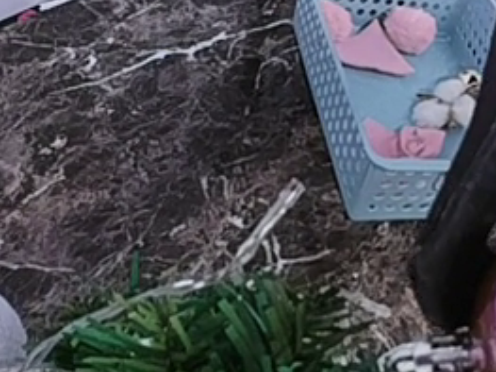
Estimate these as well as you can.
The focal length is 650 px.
1. Should the small pink bauble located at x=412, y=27 go down or up in the frame in order to reach the blue basket located at x=381, y=187?
down
2. Please say whether the small pink bauble is too wide for gripper fingers that open to 3 inches. (Y/N)
N
3. which way would the small pink bauble have to go, left or right, to be in the middle of the frame horizontally?
left
4. If we moved the blue basket located at x=381, y=187 instead of the camera, which way sideways would it need to go to be horizontally centred in the photo?
left
